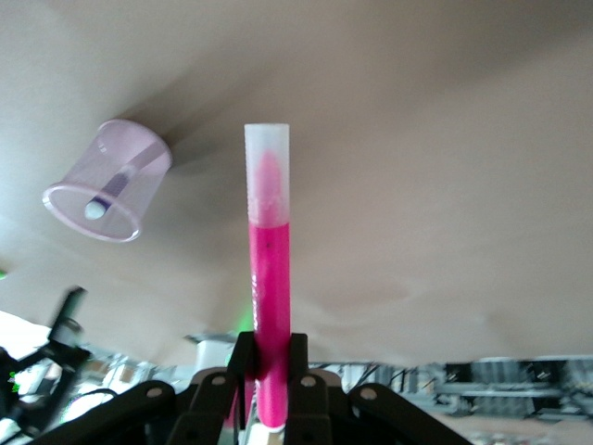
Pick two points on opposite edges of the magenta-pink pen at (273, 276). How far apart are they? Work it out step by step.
Physical size ≈ 1.5 cm
Opposite edges: (251, 277), (289, 276)
Size in the image = sqrt((289 - 251)^2 + (277 - 276)^2) = 38 px
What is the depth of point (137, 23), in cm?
28.3
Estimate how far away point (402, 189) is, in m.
0.384
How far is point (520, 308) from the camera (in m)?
0.554
